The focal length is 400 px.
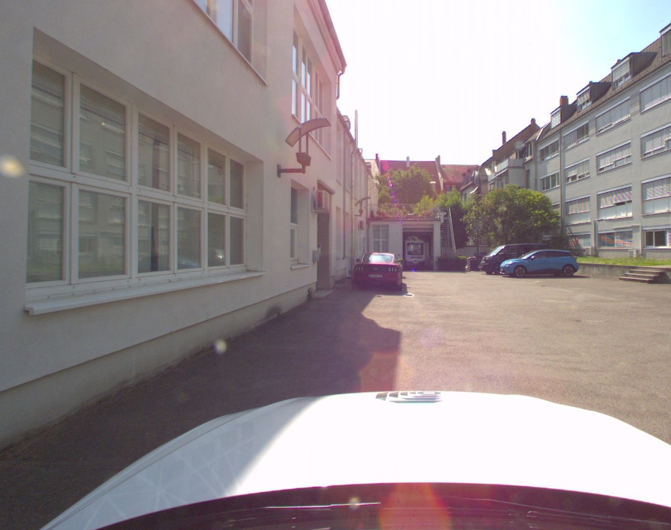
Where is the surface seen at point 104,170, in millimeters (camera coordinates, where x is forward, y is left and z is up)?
(5062, 2576, 1094)

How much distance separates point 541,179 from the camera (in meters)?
38.8

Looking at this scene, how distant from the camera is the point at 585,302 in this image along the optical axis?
10472 millimetres

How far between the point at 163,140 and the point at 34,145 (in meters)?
2.70

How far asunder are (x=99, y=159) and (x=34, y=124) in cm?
157

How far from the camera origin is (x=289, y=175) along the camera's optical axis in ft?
31.8

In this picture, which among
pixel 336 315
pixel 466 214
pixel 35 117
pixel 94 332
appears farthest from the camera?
pixel 466 214

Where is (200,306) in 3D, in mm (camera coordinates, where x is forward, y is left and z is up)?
(5931, 1762, -543)

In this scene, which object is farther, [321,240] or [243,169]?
[321,240]

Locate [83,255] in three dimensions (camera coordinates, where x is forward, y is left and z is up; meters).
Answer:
(4.48, 2.43, 0.12)

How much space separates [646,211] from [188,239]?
1113 inches

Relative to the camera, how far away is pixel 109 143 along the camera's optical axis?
508 centimetres

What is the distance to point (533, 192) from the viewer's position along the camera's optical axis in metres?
37.0

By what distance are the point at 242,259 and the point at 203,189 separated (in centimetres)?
192

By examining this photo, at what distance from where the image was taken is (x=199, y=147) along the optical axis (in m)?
6.95

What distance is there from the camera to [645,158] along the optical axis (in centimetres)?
2293

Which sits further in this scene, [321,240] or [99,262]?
[321,240]

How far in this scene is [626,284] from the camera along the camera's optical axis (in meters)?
15.2

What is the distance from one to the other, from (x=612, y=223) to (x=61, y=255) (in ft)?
106

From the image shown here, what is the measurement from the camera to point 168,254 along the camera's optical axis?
6.24m

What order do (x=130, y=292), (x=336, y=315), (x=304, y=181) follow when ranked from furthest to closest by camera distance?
(x=304, y=181), (x=336, y=315), (x=130, y=292)

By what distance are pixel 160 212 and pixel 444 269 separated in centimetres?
2466

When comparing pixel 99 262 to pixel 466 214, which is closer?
pixel 99 262
